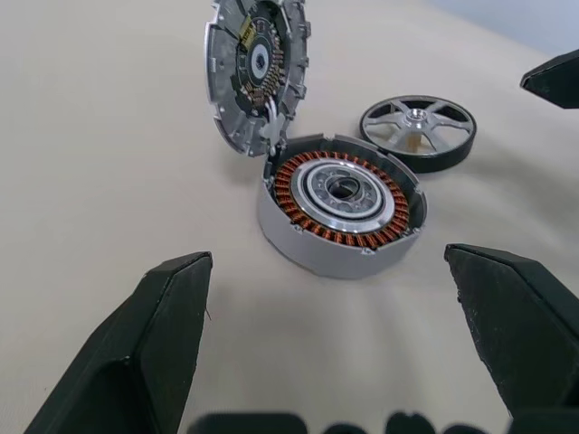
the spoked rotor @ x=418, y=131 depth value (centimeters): 26.0
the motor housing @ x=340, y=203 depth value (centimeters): 18.8
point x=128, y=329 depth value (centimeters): 6.4
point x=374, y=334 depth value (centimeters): 17.0
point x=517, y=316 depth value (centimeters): 7.4
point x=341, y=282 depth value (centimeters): 18.5
